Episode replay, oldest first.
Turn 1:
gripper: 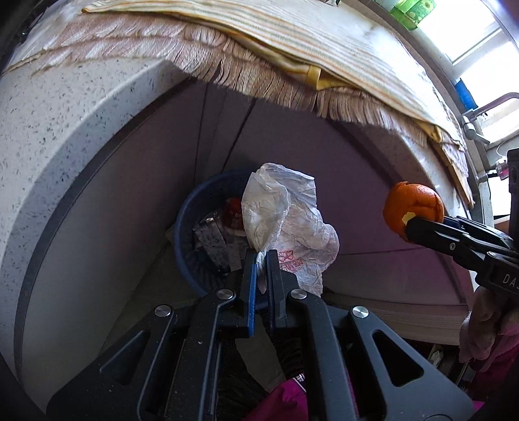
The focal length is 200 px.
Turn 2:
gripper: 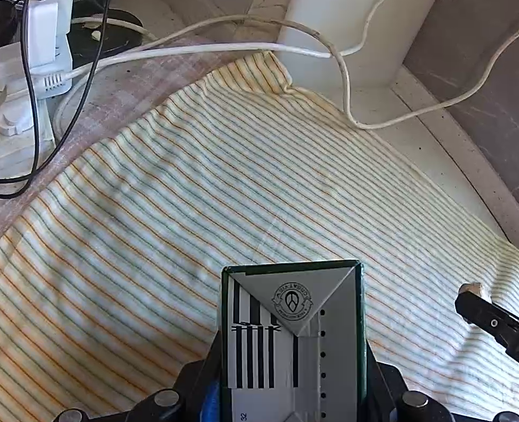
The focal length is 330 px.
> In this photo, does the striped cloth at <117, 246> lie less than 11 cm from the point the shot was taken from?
nope
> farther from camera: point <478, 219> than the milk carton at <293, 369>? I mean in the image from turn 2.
yep
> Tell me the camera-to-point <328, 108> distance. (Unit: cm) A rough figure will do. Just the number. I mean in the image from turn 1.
14
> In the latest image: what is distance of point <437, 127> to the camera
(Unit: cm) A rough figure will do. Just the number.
47
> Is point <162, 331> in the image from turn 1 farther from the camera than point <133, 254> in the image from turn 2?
nope
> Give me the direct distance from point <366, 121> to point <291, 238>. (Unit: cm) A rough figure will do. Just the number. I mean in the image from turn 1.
12
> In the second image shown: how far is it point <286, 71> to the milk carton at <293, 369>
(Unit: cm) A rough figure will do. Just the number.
32
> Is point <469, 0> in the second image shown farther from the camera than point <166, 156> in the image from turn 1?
yep
